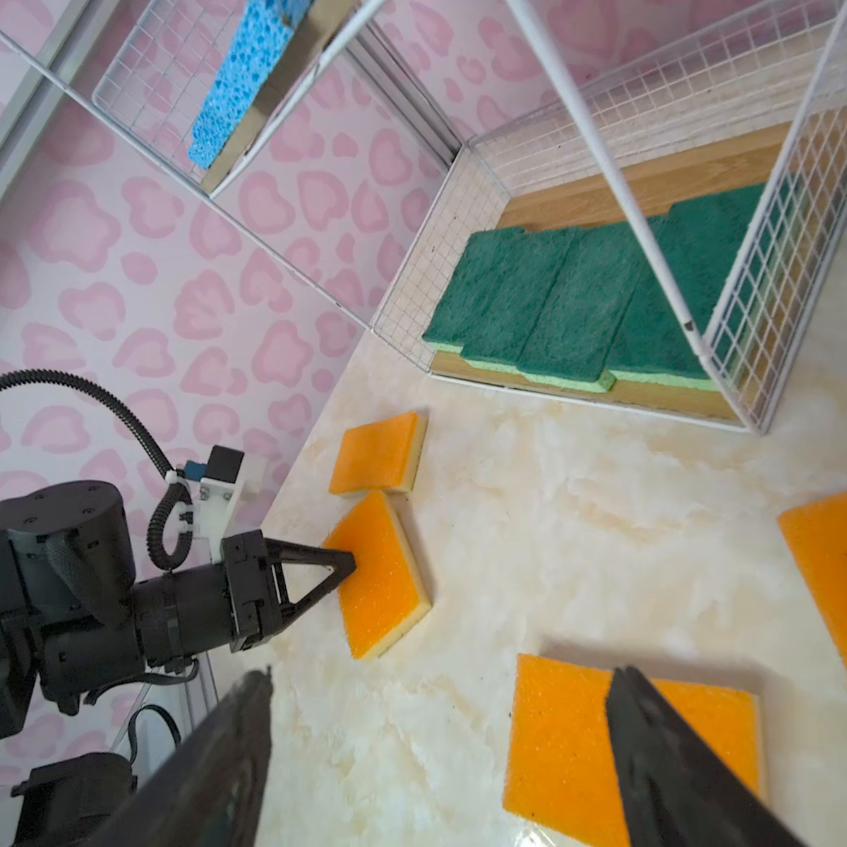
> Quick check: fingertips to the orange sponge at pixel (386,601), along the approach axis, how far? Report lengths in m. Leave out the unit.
0.211
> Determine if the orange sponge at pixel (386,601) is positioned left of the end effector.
yes
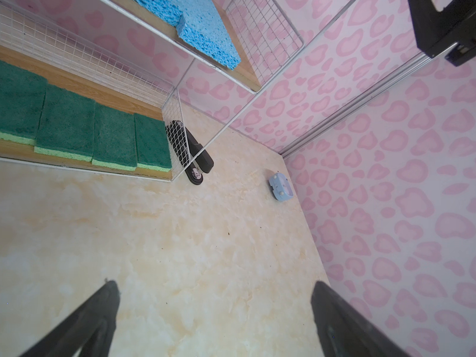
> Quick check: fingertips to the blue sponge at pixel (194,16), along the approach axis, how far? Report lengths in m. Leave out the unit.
0.180
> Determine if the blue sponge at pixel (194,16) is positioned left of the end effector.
yes
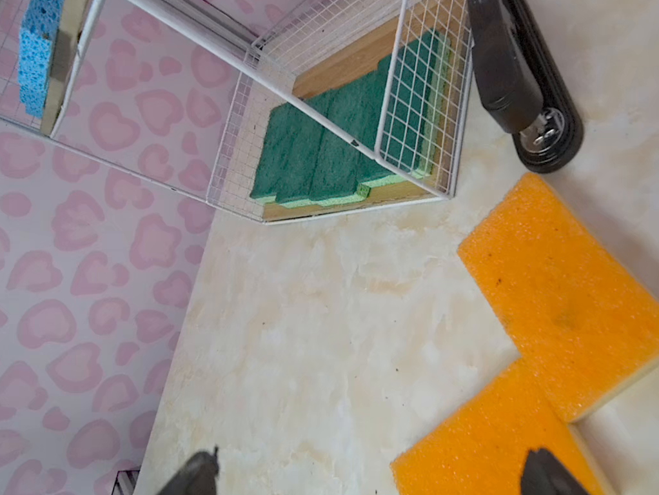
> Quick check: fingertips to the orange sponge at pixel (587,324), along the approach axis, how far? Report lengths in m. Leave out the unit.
0.110
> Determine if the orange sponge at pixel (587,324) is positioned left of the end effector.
no
